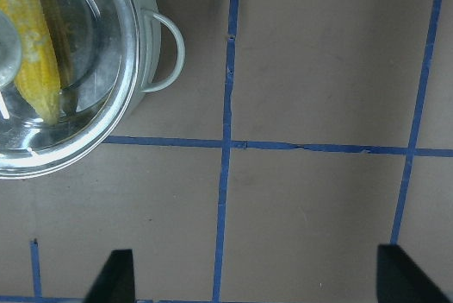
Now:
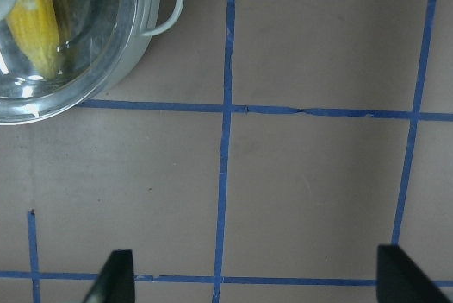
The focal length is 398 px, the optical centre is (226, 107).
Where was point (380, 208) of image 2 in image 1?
[374, 238]
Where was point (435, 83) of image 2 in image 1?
[431, 120]
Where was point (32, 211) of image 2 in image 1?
[35, 240]
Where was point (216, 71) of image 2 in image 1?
[216, 108]
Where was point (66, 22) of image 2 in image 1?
[68, 64]
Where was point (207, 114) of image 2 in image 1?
[207, 149]
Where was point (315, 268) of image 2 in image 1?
[310, 295]
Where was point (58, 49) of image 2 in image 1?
[60, 92]
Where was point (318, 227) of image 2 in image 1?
[313, 256]
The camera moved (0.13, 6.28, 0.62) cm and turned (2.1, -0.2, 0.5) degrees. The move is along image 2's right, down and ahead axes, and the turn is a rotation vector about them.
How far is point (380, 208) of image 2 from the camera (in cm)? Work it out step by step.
Same point in image 1: (374, 238)
Lens distortion: small
With the camera's turn undone = (374, 238) rotated by (-2.1, 0.2, -0.5) degrees = (379, 253)
Parallax in y = 253 - 208 = 45 px
Pixels from centre = 253 - 107 = 146 px
Depth = (focal length × move down - pixels from centre × move ahead) / parallax = (398 × 6.28 - 146 × 0.62) / 45 = (2499.44 - 90.52) / 45 = 2408.92 / 45 = 53.5 cm
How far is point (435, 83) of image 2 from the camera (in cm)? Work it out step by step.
Same point in image 1: (431, 120)
Lens distortion: small
With the camera's turn undone = (431, 120) rotated by (-2.1, 0.2, -0.5) degrees = (433, 133)
Parallax in y = 133 - 83 = 50 px
Pixels from centre = 133 - 107 = 26 px
Depth = (focal length × move down - pixels from centre × move ahead) / parallax = (398 × 6.28 - 26 × 0.62) / 50 = (2499.44 - 16.12) / 50 = 2483.32 / 50 = 49.7 cm
